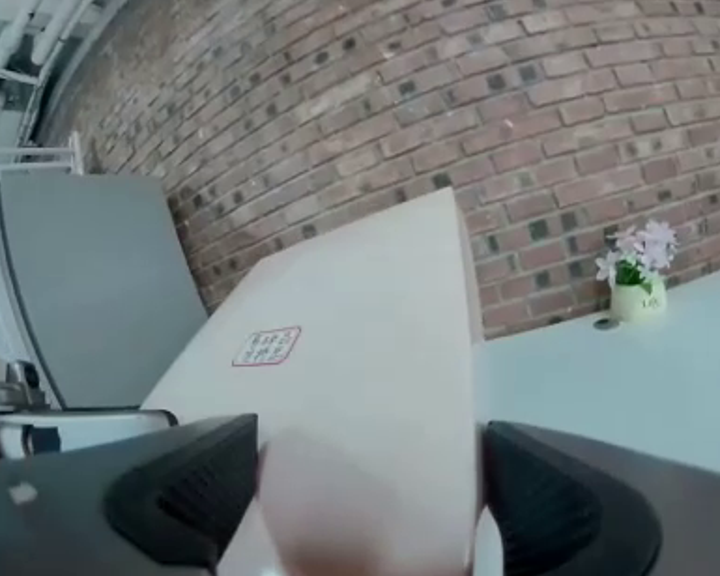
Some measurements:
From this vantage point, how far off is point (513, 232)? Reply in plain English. It's 58.8 cm away.
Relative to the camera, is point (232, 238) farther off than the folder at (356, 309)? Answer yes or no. Yes.
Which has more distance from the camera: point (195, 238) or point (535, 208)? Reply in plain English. Probably point (195, 238).
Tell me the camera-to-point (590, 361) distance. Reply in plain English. Depth: 42.1 cm.
